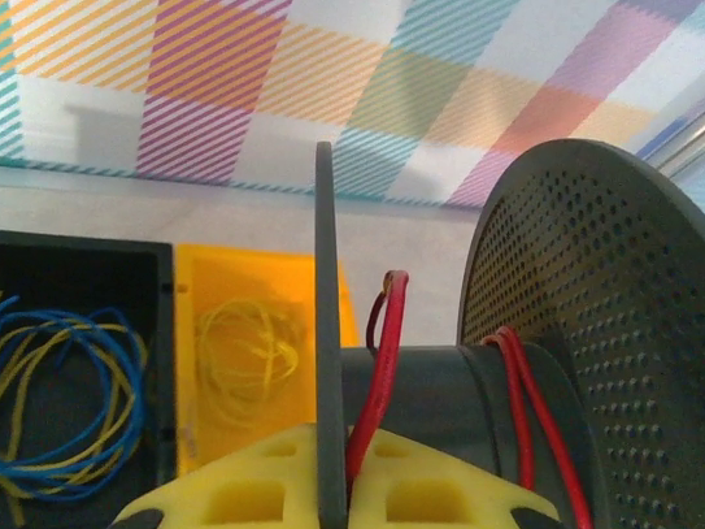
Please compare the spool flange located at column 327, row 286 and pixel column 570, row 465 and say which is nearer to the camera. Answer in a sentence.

Comparing the spool flange located at column 327, row 286 and pixel column 570, row 465, the smaller distance from the camera belongs to the spool flange located at column 327, row 286.

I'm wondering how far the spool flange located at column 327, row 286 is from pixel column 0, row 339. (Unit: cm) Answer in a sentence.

Between pixel column 0, row 339 and the spool flange located at column 327, row 286, the distance is 32.2 cm.

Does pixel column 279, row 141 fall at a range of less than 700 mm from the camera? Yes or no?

yes

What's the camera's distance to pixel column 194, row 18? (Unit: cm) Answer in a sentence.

Pixel column 194, row 18 is at a depth of 34.9 cm.

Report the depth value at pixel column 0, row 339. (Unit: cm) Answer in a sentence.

From where the picture was taken, pixel column 0, row 339 is about 31.0 cm away.

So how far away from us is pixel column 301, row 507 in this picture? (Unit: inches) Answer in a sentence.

Pixel column 301, row 507 has a depth from the camera of 2.5 in.

